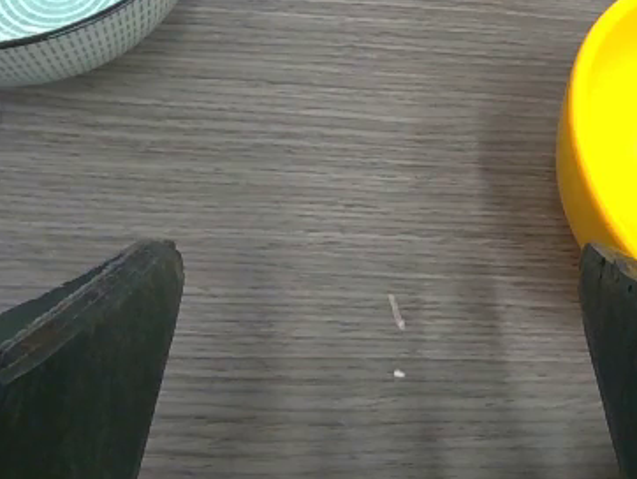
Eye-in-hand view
- Is it the case that the point at [175, 36] lies farther from the camera than the point at [50, 317]? (yes/no)
- Yes
- What distance is the point at [190, 198] from the camera at (centimeters)?
- 22 cm
- Could you check if the point at [380, 471] is closer to the camera than 9.8 cm? (yes/no)
- No
- Pick the nearer of the point at [57, 32] and the point at [395, 398].
- The point at [57, 32]
